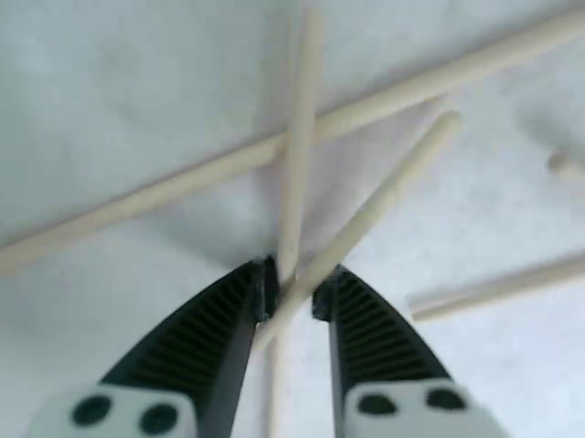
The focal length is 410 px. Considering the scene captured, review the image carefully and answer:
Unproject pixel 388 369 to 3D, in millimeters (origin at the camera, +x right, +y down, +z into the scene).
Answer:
(18, 31, 86)

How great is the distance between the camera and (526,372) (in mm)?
162

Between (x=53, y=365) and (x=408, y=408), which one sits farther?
(x=53, y=365)

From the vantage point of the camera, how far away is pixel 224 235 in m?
0.125

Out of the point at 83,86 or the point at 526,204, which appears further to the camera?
the point at 526,204

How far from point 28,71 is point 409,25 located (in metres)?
0.090

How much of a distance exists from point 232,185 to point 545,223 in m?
0.093

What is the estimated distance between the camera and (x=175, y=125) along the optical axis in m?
0.105

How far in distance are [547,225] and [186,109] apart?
109mm

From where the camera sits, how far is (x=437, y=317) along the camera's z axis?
0.146 metres

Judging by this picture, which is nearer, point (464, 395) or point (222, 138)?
point (464, 395)

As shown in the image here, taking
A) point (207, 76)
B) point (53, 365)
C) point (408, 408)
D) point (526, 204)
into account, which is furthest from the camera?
point (53, 365)

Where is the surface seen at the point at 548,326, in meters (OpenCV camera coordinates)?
(0.088, 0.038, 0.147)

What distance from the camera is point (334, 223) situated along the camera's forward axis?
125mm

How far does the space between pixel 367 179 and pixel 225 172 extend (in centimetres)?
4.0

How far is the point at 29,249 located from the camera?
0.127 metres

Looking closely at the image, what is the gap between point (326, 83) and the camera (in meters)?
0.101

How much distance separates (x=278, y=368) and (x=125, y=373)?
3.65 inches

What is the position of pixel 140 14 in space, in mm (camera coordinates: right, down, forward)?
(-35, -45, 91)

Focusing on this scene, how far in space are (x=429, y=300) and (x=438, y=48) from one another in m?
0.083

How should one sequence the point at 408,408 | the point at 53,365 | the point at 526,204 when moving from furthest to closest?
1. the point at 53,365
2. the point at 526,204
3. the point at 408,408

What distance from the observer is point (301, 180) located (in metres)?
0.112

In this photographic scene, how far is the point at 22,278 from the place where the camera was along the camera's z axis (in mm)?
134
